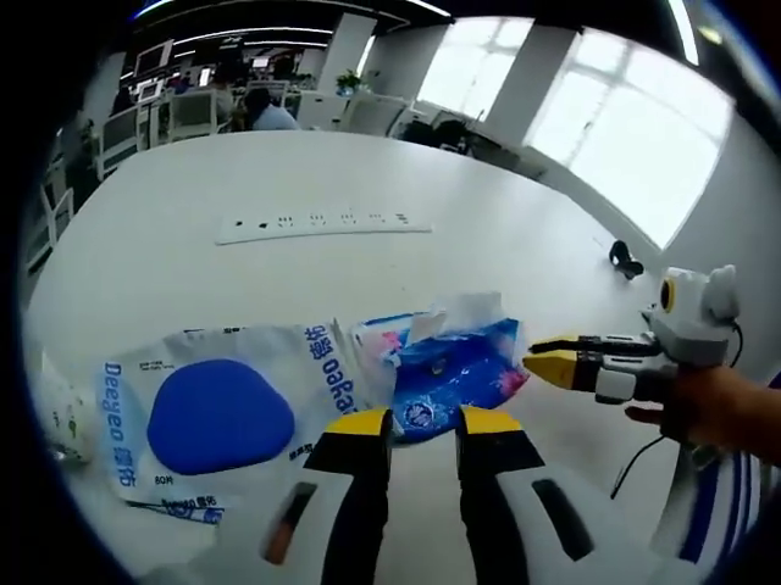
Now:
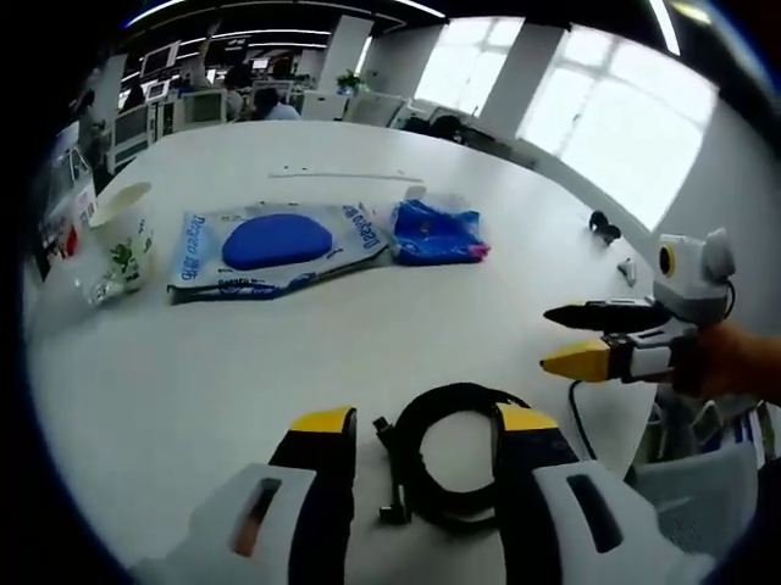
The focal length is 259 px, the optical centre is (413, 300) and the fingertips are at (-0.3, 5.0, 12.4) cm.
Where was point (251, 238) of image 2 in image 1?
[182, 418]
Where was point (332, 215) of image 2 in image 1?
[291, 347]
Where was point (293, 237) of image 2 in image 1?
[236, 415]
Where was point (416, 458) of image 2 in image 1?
out of view
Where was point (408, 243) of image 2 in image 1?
[414, 405]
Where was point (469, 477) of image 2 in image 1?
out of view
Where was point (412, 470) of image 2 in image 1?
out of view
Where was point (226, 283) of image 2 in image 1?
[170, 503]
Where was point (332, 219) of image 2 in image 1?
[291, 364]
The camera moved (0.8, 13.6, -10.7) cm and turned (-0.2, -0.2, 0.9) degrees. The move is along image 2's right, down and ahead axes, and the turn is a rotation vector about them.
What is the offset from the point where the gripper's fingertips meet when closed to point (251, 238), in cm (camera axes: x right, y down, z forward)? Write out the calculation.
Same point in image 1: (182, 418)
Lens distortion: too large to triangulate
Depth ≈ 20.6 cm
Right of the camera ≈ -15.4 cm
Down from the camera ≈ -5.9 cm
From the fingertips = (right, down, depth) − fingertips = (-15.4, -5.9, 20.6) − (-0.3, 5.0, 12.4) = (-15.1, -10.9, 8.2) cm
Would the fingertips close on that exact spot? no
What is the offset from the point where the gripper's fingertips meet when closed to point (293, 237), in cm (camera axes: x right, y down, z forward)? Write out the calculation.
Same point in image 1: (236, 415)
Lens distortion: too large to triangulate
Depth ≈ 22.6 cm
Right of the camera ≈ -11.6 cm
Down from the camera ≈ -6.2 cm
From the fingertips = (right, down, depth) − fingertips = (-11.6, -6.2, 22.6) − (-0.3, 5.0, 12.4) = (-11.3, -11.2, 10.2) cm
Would the fingertips close on that exact spot? no
